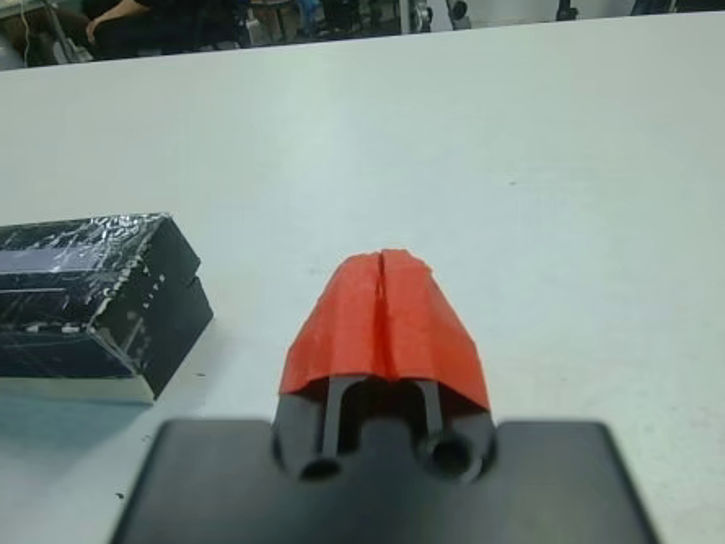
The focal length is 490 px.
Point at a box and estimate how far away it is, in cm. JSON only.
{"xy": [36, 313], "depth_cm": 14.8}
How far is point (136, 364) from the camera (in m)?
0.157
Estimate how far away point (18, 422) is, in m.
0.166
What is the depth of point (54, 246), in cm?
17.0
